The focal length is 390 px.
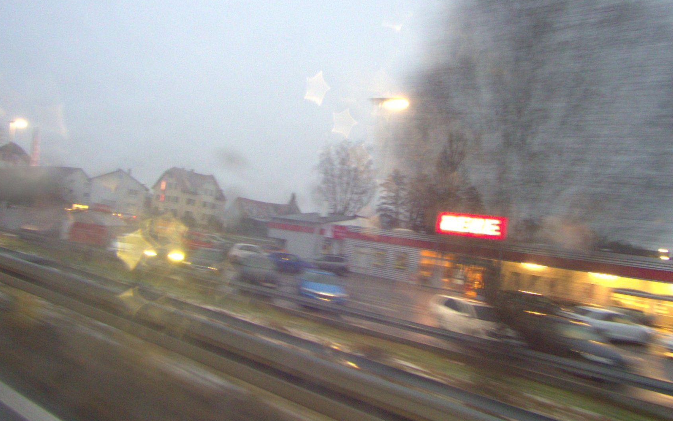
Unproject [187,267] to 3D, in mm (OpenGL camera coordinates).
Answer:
(-7251, -2690, -18781)

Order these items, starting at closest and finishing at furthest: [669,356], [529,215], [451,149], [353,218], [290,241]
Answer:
[529,215] → [451,149] → [669,356] → [290,241] → [353,218]

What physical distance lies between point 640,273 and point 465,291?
196 cm

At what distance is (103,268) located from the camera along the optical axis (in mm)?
19365

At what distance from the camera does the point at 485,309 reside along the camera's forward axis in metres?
5.11

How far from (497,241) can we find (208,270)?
53.8 feet

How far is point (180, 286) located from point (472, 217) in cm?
1570

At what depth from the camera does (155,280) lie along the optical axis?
18.2m

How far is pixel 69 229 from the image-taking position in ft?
76.2

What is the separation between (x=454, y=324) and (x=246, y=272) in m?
8.98

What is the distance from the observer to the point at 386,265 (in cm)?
3878

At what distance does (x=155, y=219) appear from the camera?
4943cm

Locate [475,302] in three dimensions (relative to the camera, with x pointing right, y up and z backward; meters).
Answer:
(1.92, -1.22, -5.41)

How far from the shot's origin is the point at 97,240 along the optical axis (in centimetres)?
2357

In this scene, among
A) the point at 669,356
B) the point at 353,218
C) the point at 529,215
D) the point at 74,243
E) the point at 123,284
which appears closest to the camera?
the point at 529,215

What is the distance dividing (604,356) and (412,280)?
26.0 metres

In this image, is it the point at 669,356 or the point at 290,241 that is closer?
the point at 669,356

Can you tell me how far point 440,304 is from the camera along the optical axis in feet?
52.4

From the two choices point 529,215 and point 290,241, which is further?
point 290,241

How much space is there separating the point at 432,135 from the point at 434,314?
12.8 meters

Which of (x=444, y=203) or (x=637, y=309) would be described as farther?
(x=637, y=309)

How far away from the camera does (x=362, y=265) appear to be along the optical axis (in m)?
14.6

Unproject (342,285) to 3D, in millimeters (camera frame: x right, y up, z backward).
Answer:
(285, -3235, -17513)
